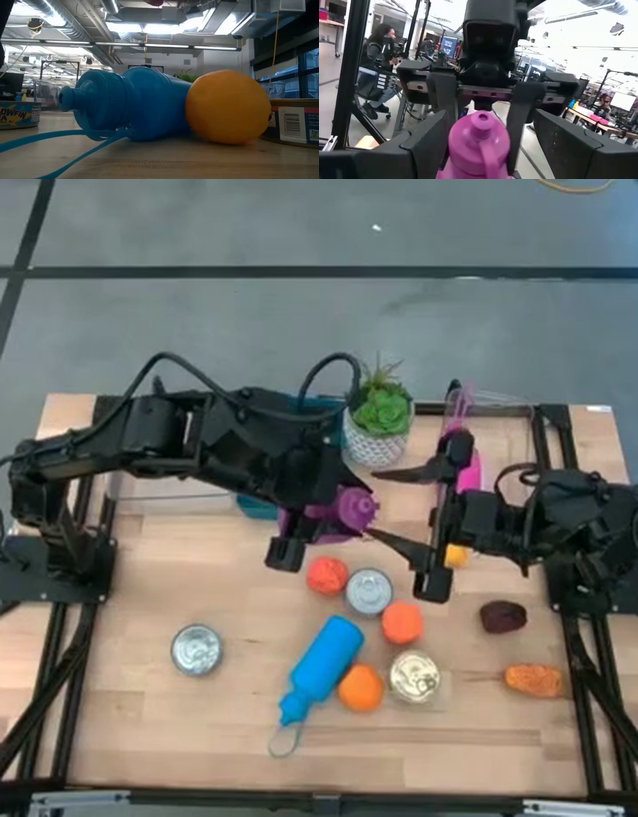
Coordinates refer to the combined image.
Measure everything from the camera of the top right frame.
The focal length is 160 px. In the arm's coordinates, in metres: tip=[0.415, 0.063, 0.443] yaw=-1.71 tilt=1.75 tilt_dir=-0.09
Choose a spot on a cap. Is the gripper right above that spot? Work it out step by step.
Cap: at (479, 130)
Where the gripper would land: (490, 124)
Gap right in the image ≈ -0.007 m
Gap up in the image ≈ -0.004 m
Image right, in the arm's axes = (cos(yaw), sin(yaw)) = (cos(-1.71), sin(-1.71)) = (-0.139, -0.990)
Image up, in the arm's axes = (-sin(yaw), cos(yaw)) = (0.990, -0.139)
Move = gap right · image right + gap up · image up = -0.007 · (-0.139, -0.990) + (-0.004) · (0.990, -0.139) = (-0.003, 0.007) m
Goal = tip + move = (0.415, 0.063) + (-0.003, 0.007) = (0.412, 0.070) m
Distance to move = √((-0.003)² + 0.007²) = 0.008 m
Lined up (within 0.02 m)? 0.008 < 0.02, so yes
